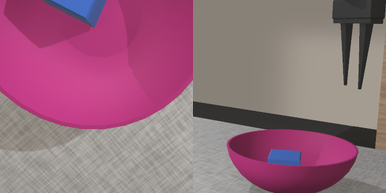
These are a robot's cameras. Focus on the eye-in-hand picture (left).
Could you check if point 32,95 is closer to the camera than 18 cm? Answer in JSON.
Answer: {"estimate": false}
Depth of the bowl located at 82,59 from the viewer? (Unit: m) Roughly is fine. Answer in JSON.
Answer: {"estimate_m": 0.25}
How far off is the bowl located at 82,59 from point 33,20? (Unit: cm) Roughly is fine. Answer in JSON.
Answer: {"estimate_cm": 5}
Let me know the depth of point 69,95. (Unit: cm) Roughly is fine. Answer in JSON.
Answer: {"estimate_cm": 24}
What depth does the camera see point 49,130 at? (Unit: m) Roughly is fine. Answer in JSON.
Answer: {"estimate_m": 0.27}
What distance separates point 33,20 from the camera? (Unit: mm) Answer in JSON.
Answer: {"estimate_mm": 248}
